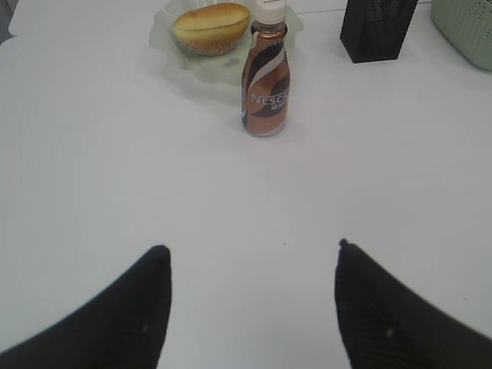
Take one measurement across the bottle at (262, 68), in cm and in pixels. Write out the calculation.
True size ≈ 5.0 cm
Opposite edges: (244, 68), (288, 68)
Size in the image = 288 − 244 = 44 px
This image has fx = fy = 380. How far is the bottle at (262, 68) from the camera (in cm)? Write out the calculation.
Distance = focal length × true size ÷ size in the image = 380 × 5.0 ÷ 44 = 43.2 cm
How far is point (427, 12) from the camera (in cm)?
67.6
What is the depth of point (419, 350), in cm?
6.7
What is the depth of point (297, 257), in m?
0.38
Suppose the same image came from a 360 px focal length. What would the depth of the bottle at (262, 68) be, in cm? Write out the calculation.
Distance = focal length × true size ÷ size in the image = 360 × 5.0 ÷ 44 = 40.9 cm
